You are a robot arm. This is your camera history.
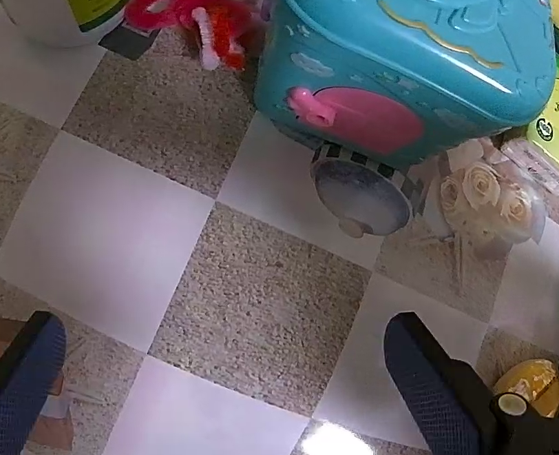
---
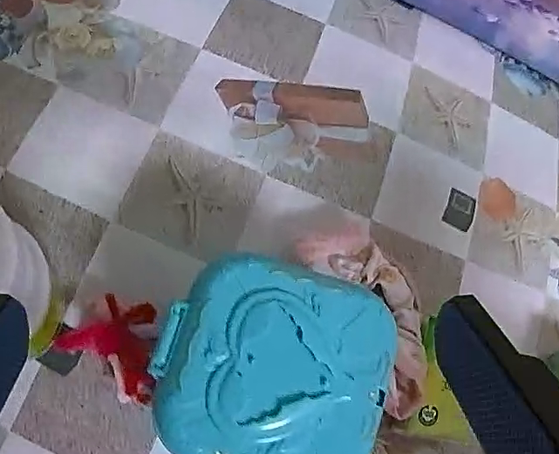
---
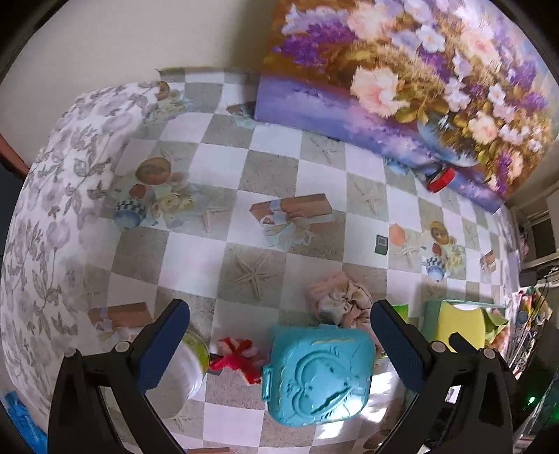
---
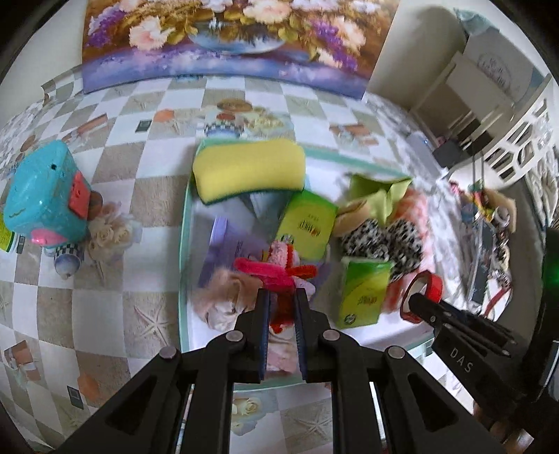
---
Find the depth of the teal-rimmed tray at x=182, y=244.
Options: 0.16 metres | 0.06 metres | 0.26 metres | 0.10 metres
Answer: 0.16 metres
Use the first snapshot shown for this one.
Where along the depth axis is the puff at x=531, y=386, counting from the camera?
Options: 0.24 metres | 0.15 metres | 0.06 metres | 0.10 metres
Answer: 0.15 metres
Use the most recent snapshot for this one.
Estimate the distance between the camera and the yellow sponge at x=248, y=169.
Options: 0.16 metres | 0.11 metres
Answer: 0.16 metres
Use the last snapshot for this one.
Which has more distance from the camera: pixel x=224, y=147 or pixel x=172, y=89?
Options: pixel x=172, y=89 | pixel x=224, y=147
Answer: pixel x=172, y=89
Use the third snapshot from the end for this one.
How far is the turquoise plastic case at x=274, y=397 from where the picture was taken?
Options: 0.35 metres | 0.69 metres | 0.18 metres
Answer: 0.18 metres
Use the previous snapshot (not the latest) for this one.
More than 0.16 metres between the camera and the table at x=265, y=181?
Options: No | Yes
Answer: Yes
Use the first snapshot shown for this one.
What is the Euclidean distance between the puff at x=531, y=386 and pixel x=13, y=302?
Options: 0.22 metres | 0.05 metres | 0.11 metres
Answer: 0.22 metres
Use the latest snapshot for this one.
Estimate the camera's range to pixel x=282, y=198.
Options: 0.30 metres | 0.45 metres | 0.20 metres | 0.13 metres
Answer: 0.20 metres
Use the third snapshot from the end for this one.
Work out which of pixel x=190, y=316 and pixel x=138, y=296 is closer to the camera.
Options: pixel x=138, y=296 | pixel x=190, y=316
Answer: pixel x=190, y=316
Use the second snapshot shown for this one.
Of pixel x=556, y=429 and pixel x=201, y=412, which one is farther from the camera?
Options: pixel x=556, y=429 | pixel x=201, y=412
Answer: pixel x=201, y=412
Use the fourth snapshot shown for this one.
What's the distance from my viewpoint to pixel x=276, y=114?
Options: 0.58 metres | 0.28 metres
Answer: 0.28 metres
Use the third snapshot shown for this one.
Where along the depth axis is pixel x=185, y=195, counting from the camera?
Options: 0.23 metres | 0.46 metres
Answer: 0.23 metres
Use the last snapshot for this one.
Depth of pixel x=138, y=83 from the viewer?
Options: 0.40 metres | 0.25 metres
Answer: 0.25 metres
